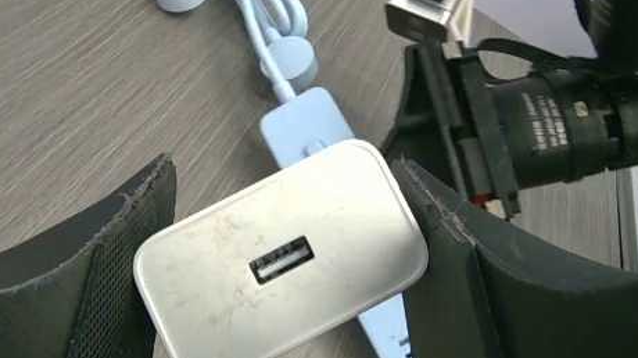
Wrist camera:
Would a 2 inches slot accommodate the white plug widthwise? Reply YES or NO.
YES

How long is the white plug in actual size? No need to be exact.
Roughly 2 inches

